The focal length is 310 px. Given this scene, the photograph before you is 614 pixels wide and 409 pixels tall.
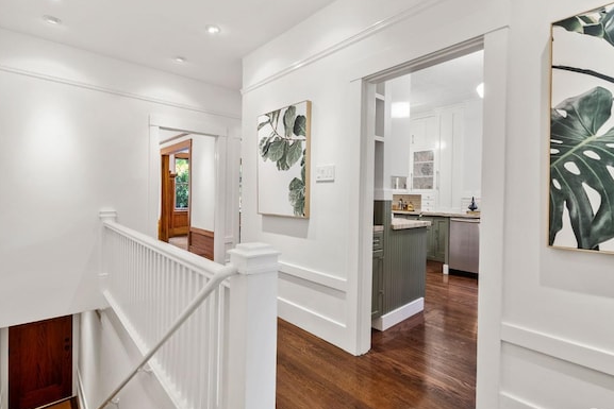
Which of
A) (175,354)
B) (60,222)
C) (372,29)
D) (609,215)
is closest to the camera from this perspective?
(609,215)

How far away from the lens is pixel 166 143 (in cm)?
754

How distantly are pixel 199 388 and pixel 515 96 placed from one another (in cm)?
212

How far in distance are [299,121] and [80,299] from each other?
322 centimetres

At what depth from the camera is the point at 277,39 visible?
3.15 meters

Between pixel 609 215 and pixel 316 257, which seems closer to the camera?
pixel 609 215

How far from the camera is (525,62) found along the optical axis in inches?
59.0

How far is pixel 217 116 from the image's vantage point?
470 cm

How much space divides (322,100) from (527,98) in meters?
1.52

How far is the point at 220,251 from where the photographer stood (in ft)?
15.3

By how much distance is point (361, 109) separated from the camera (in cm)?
232

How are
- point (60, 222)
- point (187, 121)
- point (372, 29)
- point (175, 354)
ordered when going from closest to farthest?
point (175, 354), point (372, 29), point (60, 222), point (187, 121)

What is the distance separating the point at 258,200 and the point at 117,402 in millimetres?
2600

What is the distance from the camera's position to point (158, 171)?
4.12 meters

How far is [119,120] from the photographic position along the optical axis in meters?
3.86

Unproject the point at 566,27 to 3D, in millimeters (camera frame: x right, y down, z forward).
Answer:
(1155, -791, 1349)

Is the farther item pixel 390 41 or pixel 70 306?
pixel 70 306

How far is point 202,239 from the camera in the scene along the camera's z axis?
243 inches

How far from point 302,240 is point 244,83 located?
2038 mm

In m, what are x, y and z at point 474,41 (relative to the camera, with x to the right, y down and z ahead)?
(0.94, -0.91, 1.72)

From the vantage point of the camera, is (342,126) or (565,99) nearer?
(565,99)

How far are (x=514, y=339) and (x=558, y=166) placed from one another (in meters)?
0.87

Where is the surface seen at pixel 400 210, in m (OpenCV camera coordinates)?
(1.85, 0.12, 6.12)
